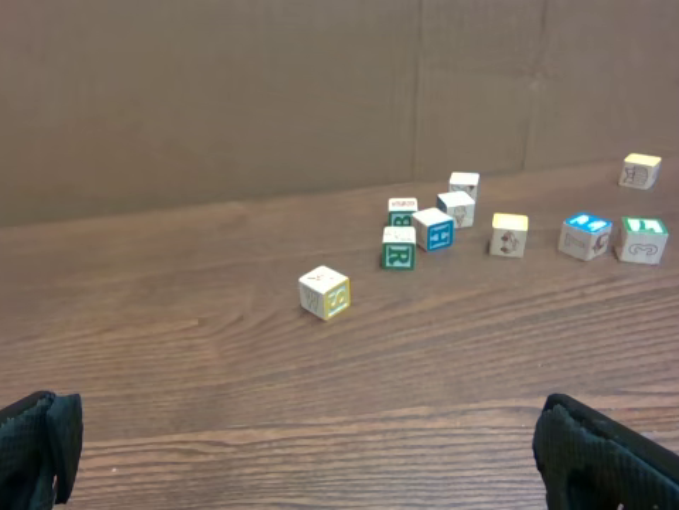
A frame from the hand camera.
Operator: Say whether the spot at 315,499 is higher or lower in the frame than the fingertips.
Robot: lower
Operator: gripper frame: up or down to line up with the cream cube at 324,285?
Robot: down
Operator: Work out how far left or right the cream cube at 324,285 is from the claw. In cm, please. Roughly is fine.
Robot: right by 3 cm
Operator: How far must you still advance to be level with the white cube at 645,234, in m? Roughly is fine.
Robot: 0.29 m
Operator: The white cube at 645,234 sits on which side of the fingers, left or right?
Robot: right
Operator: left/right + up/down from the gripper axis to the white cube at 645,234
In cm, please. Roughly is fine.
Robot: right by 31 cm; down by 8 cm
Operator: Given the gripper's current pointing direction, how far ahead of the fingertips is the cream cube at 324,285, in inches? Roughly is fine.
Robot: 10 in
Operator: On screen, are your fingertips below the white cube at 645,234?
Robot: yes
